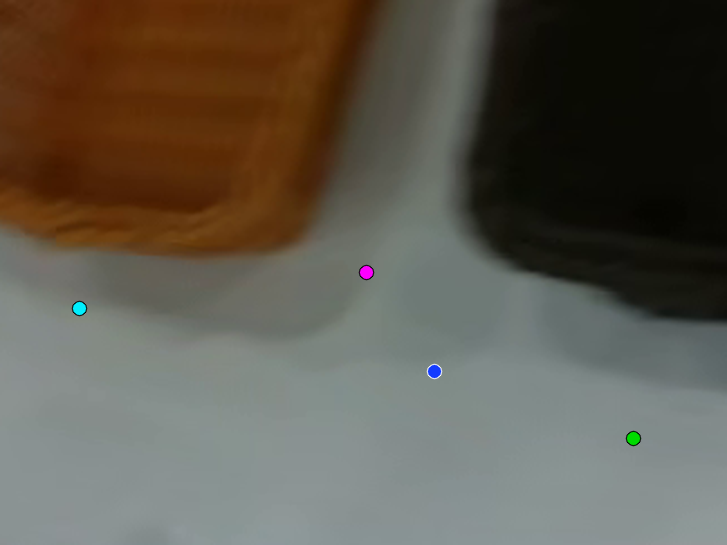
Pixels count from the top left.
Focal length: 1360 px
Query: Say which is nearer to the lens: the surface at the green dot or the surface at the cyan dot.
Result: the surface at the green dot
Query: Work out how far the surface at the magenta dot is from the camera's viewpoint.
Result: 54.4 cm
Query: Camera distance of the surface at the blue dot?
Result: 51.6 cm
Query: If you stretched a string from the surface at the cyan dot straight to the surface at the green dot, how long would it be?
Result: 24.8 cm
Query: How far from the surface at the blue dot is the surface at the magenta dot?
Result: 5.3 cm
